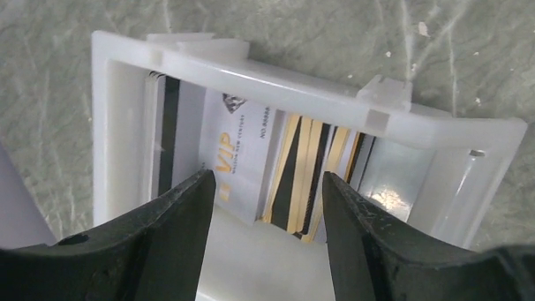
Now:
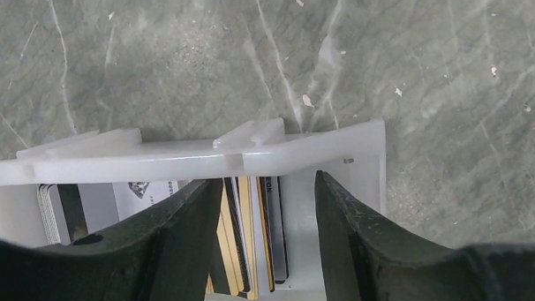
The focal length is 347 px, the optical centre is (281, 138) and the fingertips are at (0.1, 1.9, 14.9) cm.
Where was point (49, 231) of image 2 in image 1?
[145, 117]
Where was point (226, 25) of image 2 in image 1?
out of view
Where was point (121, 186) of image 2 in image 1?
[214, 95]
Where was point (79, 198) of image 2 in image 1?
[178, 95]
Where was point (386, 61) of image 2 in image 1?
out of view
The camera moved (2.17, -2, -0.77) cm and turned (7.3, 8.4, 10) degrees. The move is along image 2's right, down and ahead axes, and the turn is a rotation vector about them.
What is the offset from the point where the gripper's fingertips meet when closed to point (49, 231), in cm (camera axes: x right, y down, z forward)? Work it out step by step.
Match in image 1: (145, 117)
Lens distortion: small
Without the rotation = (145, 117) rotated by (-7.3, -8.4, -10) degrees = (84, 192)
Shift in y = 192 - 231 = -39 px
Pixels from centre = 192 - 138 = 54 px
Depth = (focal length * move down - pixels from centre * move ahead) / shift = (347 * (-2) - 54 * (-0.77)) / (-39) = (-694 - (-41.58)) / (-39) = -652.42 / (-39) = 16.7 cm
Right of the camera ~ -11.3 cm
Down from the camera ~ 4.6 cm
Offset = (right, down, depth) - fingertips = (-11.3, 4.6, 16.7) - (0.1, 1.9, 14.9) = (-11.4, 2.7, 1.8) cm
Between the fingers? no
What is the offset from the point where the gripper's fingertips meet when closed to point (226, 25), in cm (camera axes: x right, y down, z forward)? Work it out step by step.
Match in image 1: out of view, so can't triangulate
Estimated depth ~ 19.1 cm
Right of the camera = (x - centre x) * depth / focal length = (226 - 281) * 19.1 / 347 = -3.0 cm
Down from the camera = (y - centre y) * depth / focal length = (25 - 138) * 19.1 / 347 = -6.2 cm
Offset = (right, down, depth) - fingertips = (-3.0, -6.2, 19.1) - (0.1, 1.9, 14.9) = (-3.1, -8.1, 4.2) cm
Between the fingers? no
